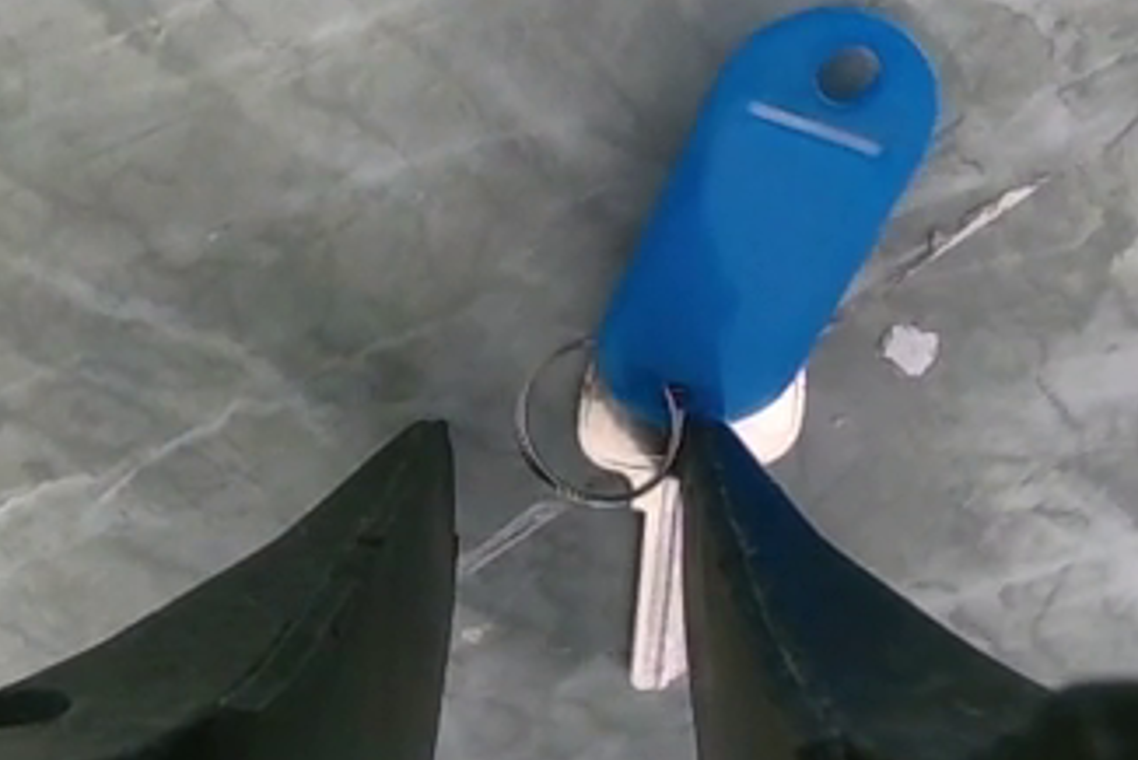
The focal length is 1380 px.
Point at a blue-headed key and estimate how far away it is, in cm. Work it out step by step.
Location: (814, 127)
Edge pixels: (682, 393), (871, 14)
Apparent size = √((871 − 682)² + (393 − 14)²) = 424 px
Physical size ≈ 4.3 cm
Depth = focal length × physical size / apparent size = 1380 × 4.3 / 424 = 14.0 cm
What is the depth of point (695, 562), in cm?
13.2
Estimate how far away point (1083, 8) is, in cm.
13.4
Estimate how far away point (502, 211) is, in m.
0.14
